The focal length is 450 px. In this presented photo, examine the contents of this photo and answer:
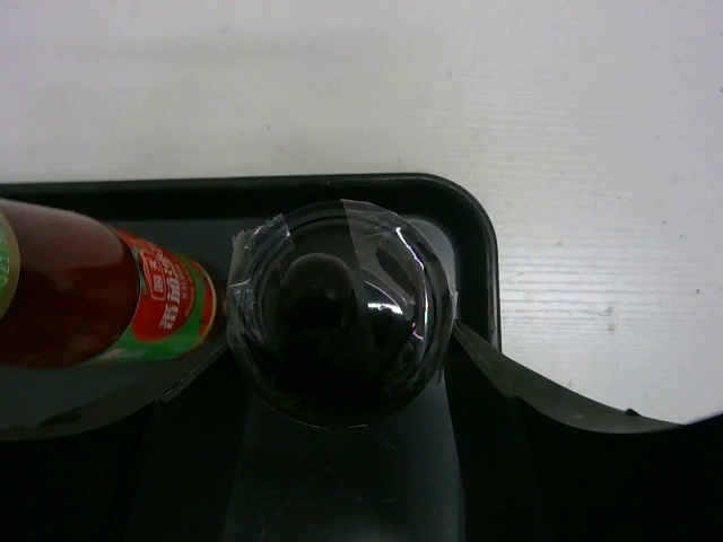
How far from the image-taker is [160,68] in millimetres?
259

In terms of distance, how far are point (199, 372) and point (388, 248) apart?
56 millimetres

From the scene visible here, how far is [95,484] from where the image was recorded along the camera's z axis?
0.198 ft

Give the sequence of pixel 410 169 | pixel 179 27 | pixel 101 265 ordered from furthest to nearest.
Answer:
pixel 179 27
pixel 410 169
pixel 101 265

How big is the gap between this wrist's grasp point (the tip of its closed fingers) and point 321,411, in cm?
3.9

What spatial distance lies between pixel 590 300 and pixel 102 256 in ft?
0.702

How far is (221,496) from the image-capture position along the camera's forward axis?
11.1 centimetres

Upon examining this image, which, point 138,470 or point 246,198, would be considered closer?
point 138,470

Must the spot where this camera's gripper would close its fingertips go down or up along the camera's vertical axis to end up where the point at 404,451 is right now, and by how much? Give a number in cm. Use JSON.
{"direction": "down", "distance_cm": 6.7}

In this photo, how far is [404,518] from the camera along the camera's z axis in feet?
0.699

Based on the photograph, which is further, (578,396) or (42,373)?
(42,373)

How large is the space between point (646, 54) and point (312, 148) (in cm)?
18.9

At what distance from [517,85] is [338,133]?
4.00 inches

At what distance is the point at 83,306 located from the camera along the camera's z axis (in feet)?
0.432

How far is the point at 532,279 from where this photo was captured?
22.6 cm

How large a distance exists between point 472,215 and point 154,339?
0.149 metres

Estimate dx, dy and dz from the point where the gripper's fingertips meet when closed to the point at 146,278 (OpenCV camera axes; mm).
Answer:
(-73, -18, 9)

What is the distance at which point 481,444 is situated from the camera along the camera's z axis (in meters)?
0.099

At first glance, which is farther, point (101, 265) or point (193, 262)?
point (193, 262)

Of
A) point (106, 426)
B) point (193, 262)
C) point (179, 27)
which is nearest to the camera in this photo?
point (106, 426)

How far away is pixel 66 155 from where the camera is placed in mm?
256

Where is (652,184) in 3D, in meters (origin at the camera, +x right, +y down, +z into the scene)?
(0.150, -0.047, 0.228)

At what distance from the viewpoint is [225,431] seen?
0.114 metres

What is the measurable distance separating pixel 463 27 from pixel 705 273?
18.2 centimetres

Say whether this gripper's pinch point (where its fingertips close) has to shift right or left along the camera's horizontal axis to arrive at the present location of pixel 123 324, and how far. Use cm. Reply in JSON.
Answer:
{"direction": "left", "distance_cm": 7.7}

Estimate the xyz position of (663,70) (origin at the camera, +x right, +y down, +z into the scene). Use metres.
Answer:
(0.162, -0.110, 0.236)

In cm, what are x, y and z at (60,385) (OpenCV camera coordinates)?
(-16.4, 6.0, 23.7)
